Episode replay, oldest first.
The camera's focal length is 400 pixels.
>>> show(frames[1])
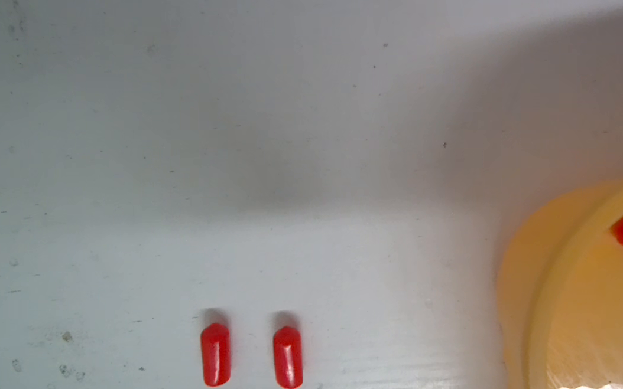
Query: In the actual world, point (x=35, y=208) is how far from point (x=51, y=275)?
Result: roughly 2.8 cm
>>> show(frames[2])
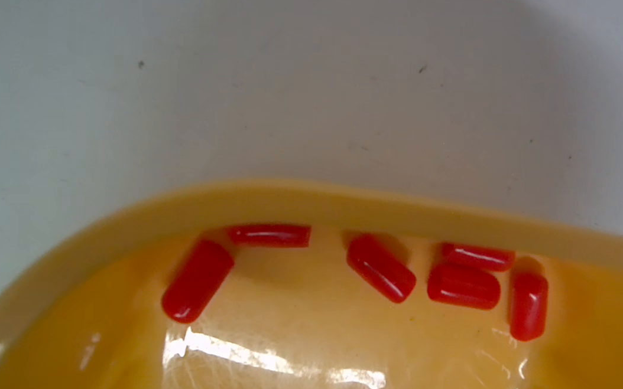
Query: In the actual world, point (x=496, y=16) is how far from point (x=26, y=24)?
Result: It comes to 12.7 cm.
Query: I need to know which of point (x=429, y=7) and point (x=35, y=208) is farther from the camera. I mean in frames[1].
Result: Point (x=35, y=208) is further away.
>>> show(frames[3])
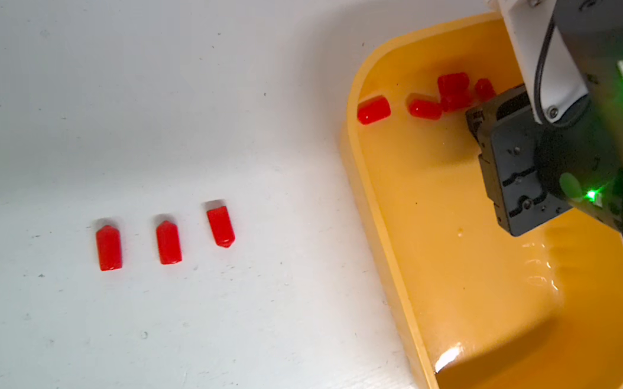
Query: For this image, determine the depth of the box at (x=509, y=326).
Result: About 28.4 cm from the camera.
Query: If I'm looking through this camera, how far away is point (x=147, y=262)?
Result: Depth: 25.1 cm.
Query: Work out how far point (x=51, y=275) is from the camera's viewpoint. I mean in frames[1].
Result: Depth: 19.0 cm.
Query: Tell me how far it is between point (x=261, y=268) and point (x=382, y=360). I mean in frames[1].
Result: About 6.5 cm.
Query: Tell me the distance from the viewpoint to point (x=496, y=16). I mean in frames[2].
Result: It's about 11.7 cm away.
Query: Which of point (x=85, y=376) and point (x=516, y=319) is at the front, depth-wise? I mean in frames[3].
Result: Point (x=85, y=376), it seems.
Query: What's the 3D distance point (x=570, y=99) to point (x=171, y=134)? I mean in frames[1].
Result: The distance is about 16.5 cm.
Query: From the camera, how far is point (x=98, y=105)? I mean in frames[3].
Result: Roughly 25.6 cm from the viewpoint.
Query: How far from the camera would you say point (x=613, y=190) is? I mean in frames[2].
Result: The camera is 13.0 cm from point (x=613, y=190).
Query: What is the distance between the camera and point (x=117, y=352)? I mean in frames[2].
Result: Roughly 11.8 cm from the viewpoint.
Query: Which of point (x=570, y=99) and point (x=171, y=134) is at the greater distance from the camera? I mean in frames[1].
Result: Point (x=171, y=134) lies farther out.
